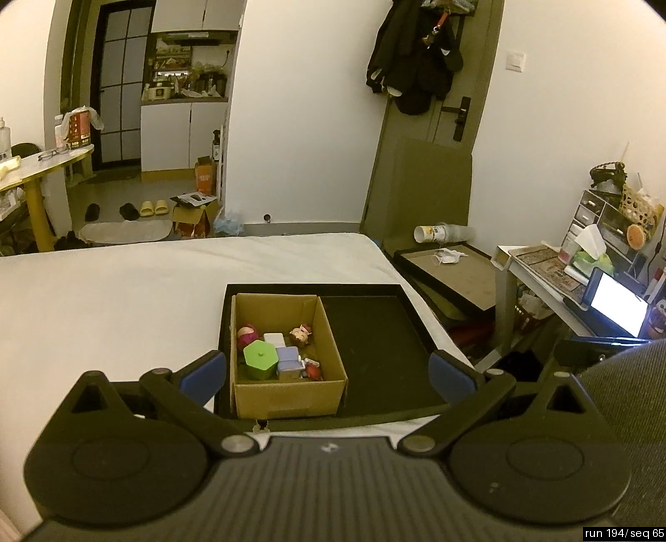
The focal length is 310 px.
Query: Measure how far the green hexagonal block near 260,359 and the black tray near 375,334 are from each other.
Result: 26.7 centimeters
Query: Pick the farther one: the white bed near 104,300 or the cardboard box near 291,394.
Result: the white bed
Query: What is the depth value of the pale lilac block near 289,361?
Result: 48.4 centimeters
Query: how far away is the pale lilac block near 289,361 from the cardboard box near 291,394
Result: 9.7 centimeters
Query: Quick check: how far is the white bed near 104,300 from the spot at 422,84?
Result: 150.3 centimeters
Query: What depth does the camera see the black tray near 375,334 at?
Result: 63.9 centimeters
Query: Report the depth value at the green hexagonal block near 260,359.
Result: 46.7 centimeters
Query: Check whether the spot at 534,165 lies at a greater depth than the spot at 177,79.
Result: no
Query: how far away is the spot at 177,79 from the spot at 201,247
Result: 255.2 centimeters
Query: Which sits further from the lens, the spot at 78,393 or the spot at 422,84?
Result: the spot at 422,84
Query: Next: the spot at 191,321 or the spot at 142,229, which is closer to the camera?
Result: the spot at 191,321
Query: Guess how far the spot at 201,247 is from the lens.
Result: 82.4 centimeters
